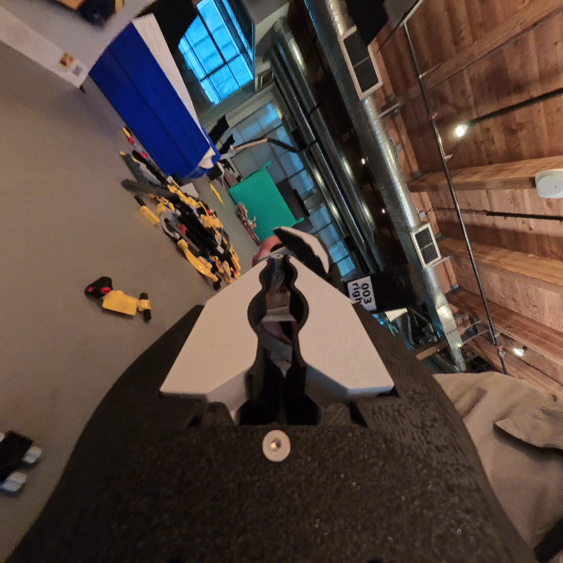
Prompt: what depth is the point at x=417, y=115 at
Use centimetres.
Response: 337.9 cm

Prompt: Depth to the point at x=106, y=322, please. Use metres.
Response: 0.154 m

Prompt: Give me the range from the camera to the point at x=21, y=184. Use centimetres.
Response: 15.3 cm

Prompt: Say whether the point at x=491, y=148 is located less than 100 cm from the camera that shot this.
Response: No

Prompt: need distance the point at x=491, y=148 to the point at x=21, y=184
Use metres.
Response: 3.981 m

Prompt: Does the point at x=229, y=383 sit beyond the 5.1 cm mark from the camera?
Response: Yes

